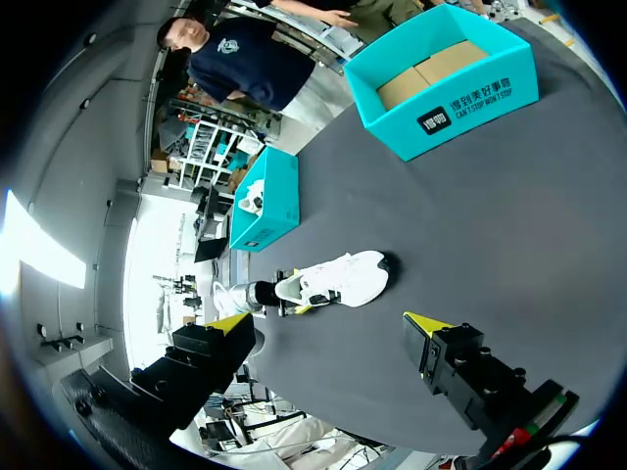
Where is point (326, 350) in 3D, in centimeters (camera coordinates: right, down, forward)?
(-0.6, 29.4, 50.1)

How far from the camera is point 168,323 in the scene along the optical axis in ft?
5.677

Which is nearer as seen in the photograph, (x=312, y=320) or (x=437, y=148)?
(x=437, y=148)

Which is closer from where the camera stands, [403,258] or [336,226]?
[403,258]

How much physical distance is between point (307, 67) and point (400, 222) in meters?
1.049

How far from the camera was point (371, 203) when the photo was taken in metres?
0.465

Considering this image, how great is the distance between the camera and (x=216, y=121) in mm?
2562

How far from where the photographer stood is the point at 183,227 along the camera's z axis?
3.631m

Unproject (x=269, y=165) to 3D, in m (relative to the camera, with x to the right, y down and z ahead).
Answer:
(-0.207, -0.263, 0.667)

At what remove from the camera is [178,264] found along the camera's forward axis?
3342 mm

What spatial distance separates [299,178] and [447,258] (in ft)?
1.932

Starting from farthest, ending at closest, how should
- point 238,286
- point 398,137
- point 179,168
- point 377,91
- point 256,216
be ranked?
point 179,168, point 256,216, point 238,286, point 377,91, point 398,137

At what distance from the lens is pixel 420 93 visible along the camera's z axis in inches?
9.34

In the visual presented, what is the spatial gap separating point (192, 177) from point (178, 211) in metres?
0.914

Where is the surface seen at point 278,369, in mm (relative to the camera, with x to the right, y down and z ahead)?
(-197, 504, 676)

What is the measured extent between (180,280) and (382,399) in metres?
1.774

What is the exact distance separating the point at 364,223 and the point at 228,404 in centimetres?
256.3

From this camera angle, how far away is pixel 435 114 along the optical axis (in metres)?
0.270

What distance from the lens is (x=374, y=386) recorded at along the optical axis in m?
0.370

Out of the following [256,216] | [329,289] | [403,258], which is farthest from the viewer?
[256,216]

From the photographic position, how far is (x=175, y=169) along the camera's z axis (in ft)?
11.926

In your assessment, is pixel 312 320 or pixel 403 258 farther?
pixel 312 320

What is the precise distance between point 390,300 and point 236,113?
11.607ft
